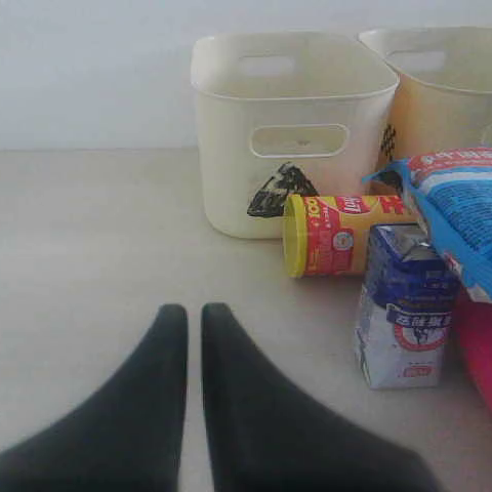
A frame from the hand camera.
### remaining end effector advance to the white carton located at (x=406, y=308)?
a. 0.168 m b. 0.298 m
a

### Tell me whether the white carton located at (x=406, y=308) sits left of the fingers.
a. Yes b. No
b

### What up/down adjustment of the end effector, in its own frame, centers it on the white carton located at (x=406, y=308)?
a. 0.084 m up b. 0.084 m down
b

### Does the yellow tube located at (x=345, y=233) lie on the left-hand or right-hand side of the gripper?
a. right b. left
a

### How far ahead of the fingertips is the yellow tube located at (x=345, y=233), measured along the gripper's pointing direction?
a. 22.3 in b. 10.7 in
b

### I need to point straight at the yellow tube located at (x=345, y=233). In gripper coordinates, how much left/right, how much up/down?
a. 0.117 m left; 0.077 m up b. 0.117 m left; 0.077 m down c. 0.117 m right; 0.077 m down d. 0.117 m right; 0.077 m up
c

